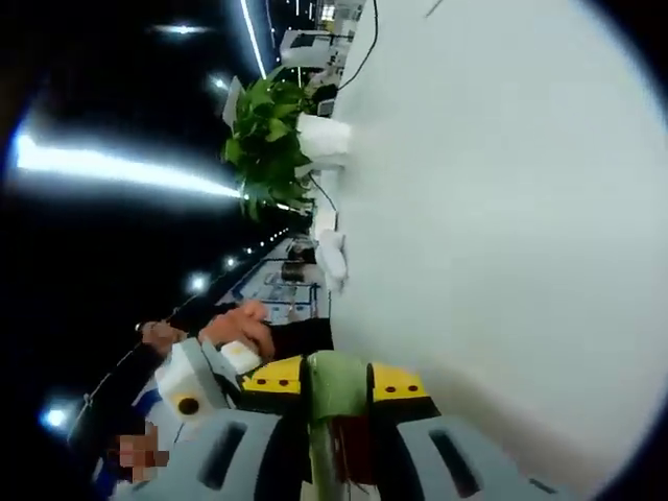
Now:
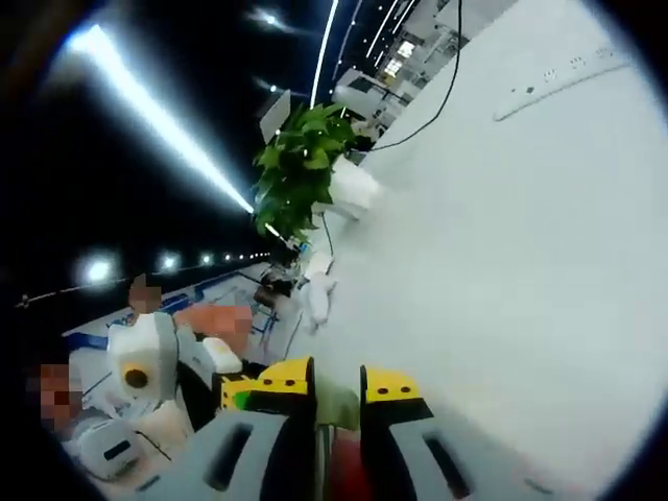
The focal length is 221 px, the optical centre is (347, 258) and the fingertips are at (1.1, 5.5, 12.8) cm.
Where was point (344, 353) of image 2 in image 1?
[366, 308]
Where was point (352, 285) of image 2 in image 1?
[358, 234]
